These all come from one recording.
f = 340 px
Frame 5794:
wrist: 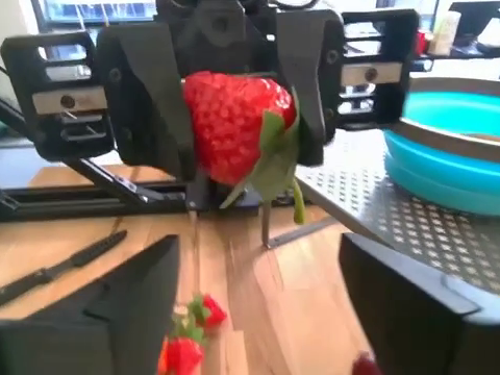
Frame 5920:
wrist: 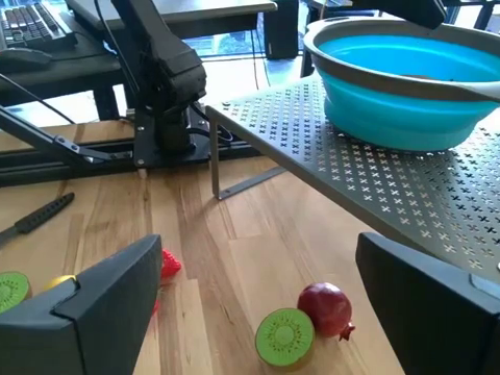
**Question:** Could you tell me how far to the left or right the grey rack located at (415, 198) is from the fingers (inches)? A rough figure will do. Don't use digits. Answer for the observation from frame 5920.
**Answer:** Right: five inches

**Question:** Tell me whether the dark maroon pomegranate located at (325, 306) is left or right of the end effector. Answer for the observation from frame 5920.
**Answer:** Right

